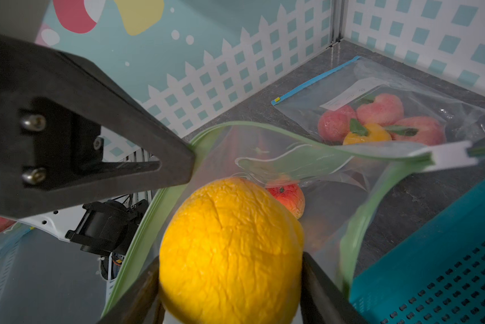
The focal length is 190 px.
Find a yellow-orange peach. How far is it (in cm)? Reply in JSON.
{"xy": [228, 248], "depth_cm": 7.2}
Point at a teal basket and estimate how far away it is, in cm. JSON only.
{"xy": [447, 264], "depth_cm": 25.5}
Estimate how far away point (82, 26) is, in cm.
40.1
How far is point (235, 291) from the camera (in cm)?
6.7
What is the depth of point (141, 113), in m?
0.085
